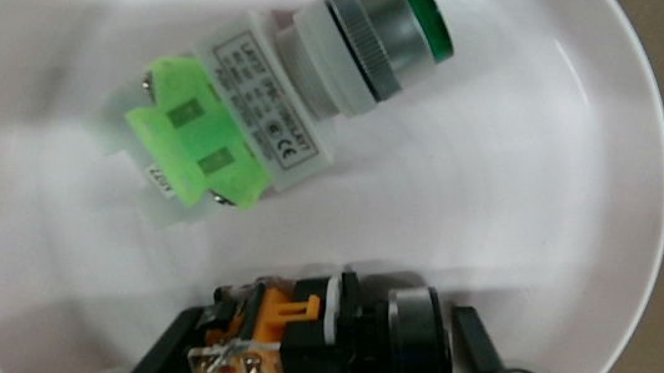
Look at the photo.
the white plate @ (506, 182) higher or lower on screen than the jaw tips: higher
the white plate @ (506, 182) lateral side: right
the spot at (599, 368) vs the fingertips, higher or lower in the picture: lower
